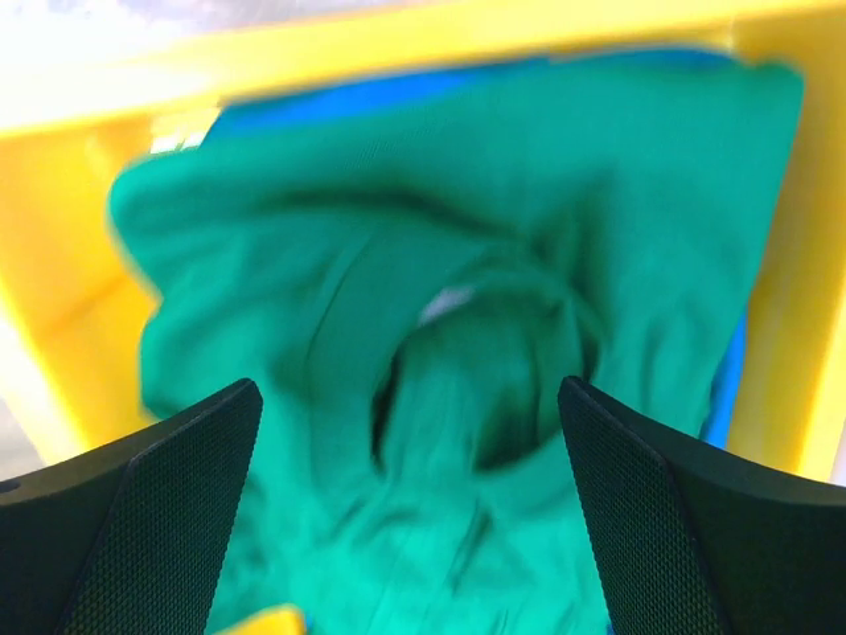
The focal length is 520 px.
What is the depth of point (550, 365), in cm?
14.5
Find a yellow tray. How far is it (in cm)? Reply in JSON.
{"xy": [397, 48], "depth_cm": 10.3}
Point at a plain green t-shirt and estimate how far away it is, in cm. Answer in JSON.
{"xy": [438, 332], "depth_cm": 14.3}
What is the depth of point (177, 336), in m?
0.144
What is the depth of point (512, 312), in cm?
14.2
